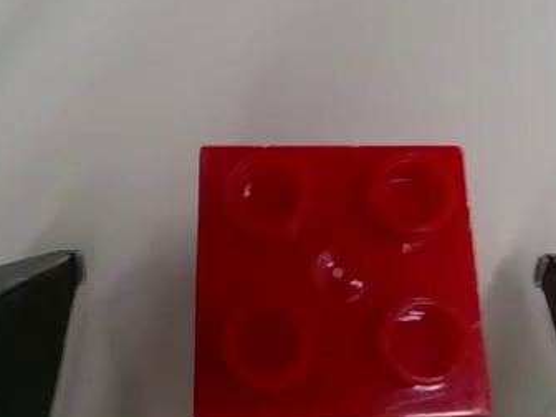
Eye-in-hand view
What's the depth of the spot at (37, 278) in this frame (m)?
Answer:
0.082 meters.
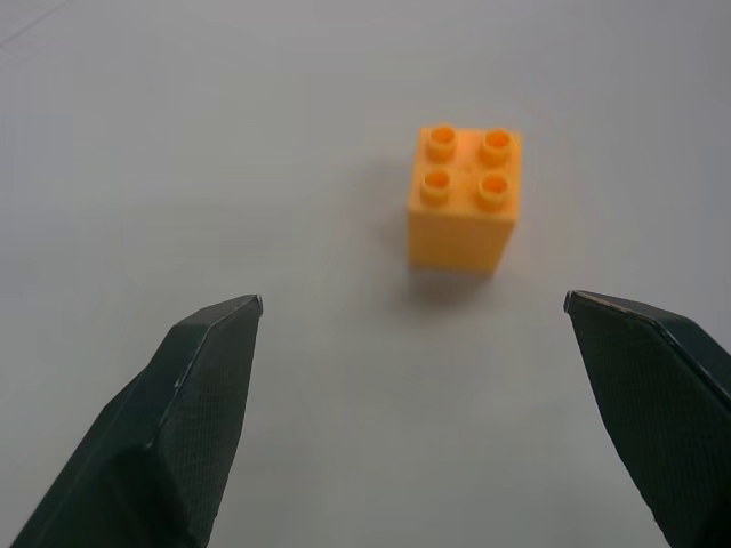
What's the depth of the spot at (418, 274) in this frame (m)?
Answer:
0.151 meters.
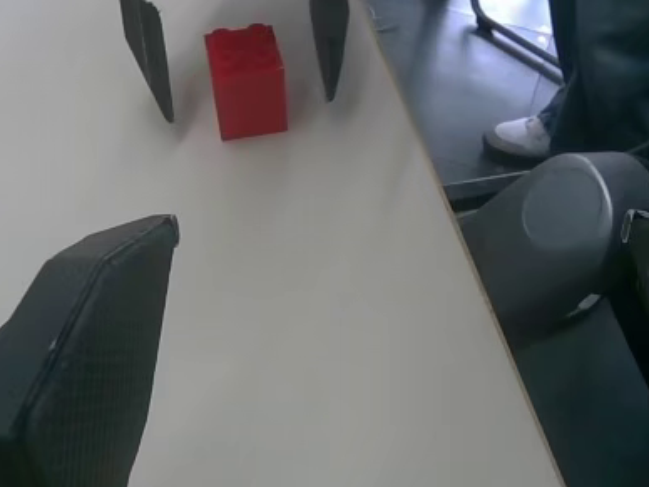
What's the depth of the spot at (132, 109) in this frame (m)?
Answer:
0.294 meters.
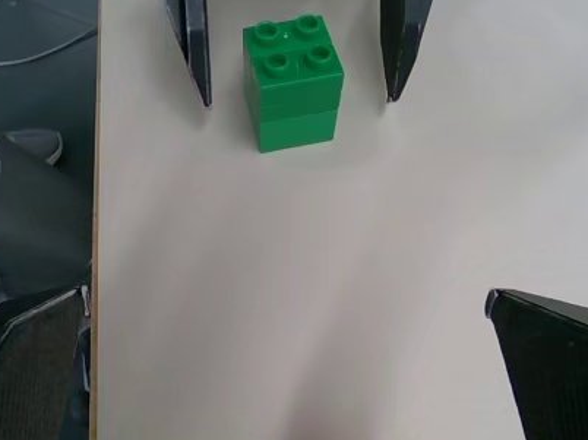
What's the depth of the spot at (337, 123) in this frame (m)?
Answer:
0.235 meters.
